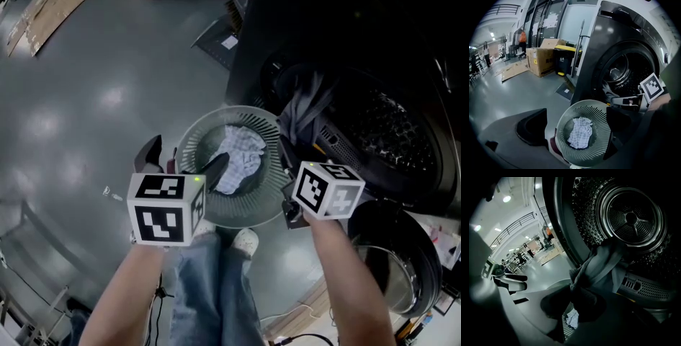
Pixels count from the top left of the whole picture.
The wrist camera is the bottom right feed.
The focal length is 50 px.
How far is the point at (567, 226) from me, looking through this camera, in cm? Roughly is fine. Leave out the unit. 12
How far is the point at (537, 225) from me, looking through this camera, in cm? Roughly is fine. Leave out the unit. 334
How far is the point at (532, 288) from me, looking through this camera, in cm? Roughly is fine. Leave out the unit. 67
How far is the point at (568, 256) from me, looking through this camera, in cm? Roughly is fine. Leave out the unit. 21
How far is the point at (579, 243) from me, looking through this camera, in cm? Roughly is fine. Leave out the unit. 17
How far is the point at (556, 224) from me, looking through this camera, in cm? Roughly is fine. Leave out the unit. 13
